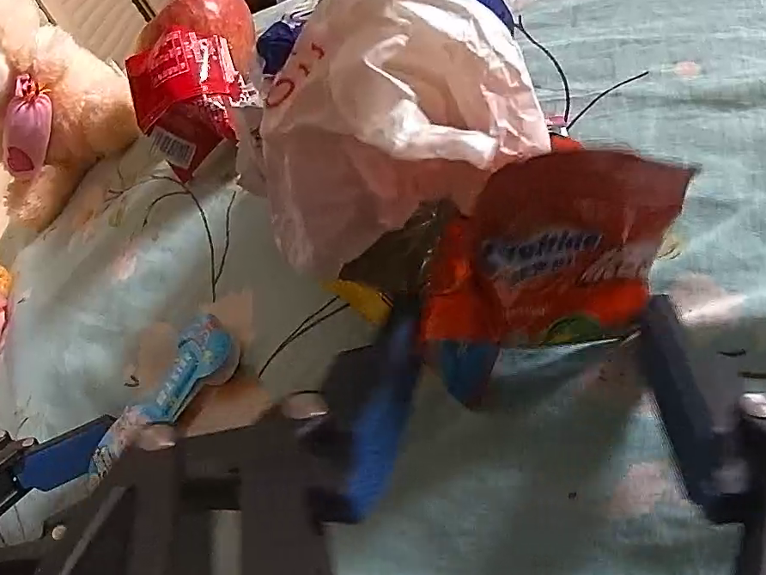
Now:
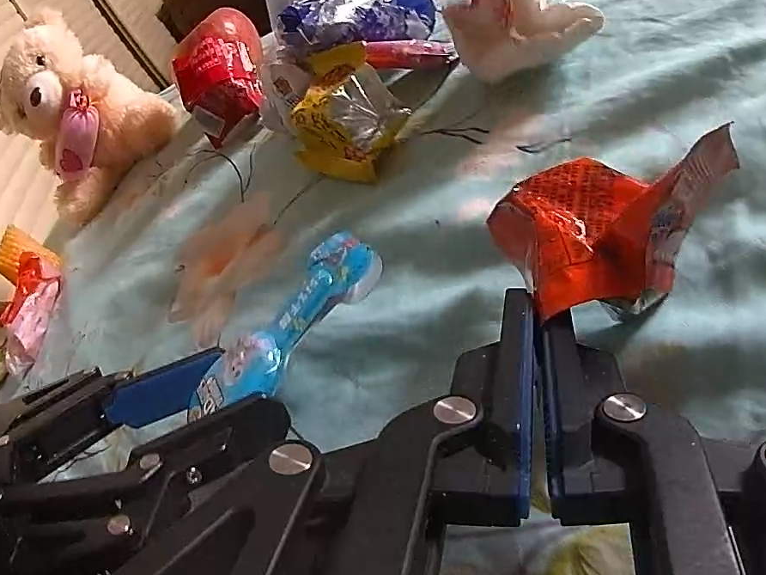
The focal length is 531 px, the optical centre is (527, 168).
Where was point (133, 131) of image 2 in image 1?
[92, 128]
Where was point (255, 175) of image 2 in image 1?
[232, 247]
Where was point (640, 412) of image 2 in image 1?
on the gripper
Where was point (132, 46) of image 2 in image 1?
out of view
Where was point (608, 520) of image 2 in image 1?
on the gripper
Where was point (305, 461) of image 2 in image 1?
on the gripper
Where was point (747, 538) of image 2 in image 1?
on the gripper
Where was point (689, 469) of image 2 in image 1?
on the gripper
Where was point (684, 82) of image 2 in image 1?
out of view
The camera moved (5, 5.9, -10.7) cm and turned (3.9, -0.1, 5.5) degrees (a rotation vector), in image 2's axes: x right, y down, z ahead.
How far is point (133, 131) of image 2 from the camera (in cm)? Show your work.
In image 1: (92, 128)
Lens distortion: too large to triangulate
Estimated depth ≈ 42.5 cm
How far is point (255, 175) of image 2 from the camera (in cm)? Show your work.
In image 1: (232, 247)
Lens distortion: too large to triangulate
Estimated depth ≈ 30.9 cm
